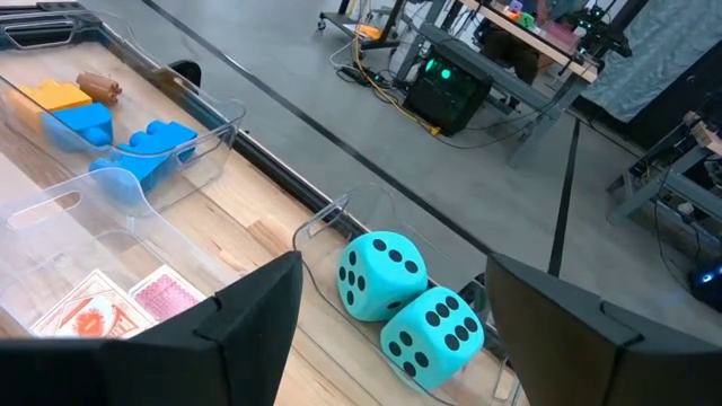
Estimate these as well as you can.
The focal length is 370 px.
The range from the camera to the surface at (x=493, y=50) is 2.83 metres.
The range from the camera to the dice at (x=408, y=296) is 0.40 metres.
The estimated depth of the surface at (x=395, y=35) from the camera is 3.59 metres.
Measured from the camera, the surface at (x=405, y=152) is 2.50 metres away.
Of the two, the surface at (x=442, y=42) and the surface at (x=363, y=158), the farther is the surface at (x=442, y=42).
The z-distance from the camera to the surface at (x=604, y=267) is 2.46 metres.
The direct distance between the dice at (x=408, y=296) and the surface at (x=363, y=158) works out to 1.89 metres.
